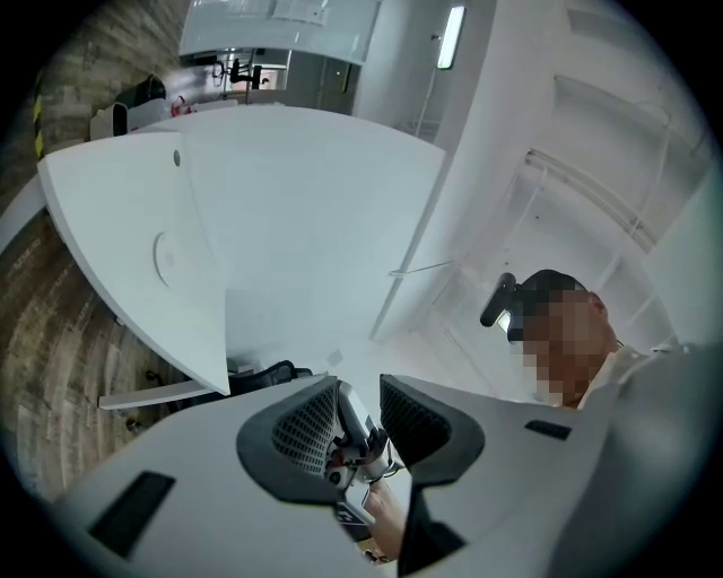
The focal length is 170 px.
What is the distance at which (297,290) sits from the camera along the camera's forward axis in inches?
47.56

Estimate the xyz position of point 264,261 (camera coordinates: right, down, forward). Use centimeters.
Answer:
(-57.1, -16.7, 91.7)

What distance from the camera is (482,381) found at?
83.01 inches

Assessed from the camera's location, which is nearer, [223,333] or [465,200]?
[223,333]

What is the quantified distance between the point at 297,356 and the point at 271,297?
1071 mm

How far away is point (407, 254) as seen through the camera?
1550mm

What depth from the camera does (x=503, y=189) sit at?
1.44m

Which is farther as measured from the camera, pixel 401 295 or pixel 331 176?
pixel 401 295

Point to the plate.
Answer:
[168, 259]

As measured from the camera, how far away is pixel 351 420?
18.4 cm

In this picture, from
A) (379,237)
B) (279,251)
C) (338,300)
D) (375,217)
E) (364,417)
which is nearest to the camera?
(364,417)

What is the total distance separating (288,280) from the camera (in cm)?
110.0

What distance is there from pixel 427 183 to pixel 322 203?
0.79 m

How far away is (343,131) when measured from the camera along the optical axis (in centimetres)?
63.5

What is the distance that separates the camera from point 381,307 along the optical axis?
205.1 cm

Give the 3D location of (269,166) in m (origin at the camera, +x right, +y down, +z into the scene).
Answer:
(-0.410, -0.547, 0.604)

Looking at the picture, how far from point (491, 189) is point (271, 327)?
8.356 ft

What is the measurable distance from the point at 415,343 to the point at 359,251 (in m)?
2.26
